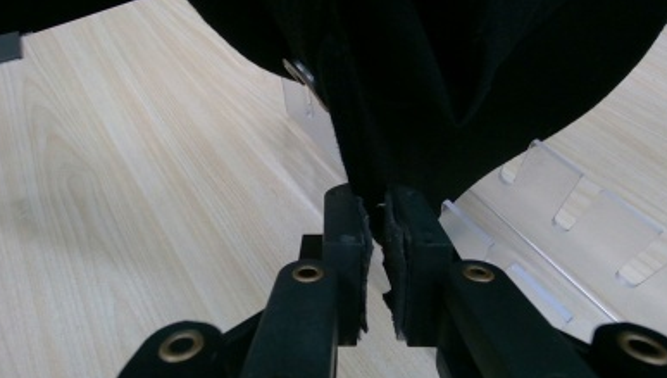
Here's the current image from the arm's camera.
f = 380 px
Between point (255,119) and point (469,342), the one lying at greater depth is point (255,119).
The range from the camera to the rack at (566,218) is 21.5 centimetres.
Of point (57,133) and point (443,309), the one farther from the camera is point (57,133).
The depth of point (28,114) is 30.6 centimetres.
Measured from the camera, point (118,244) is 23.9 centimetres away.
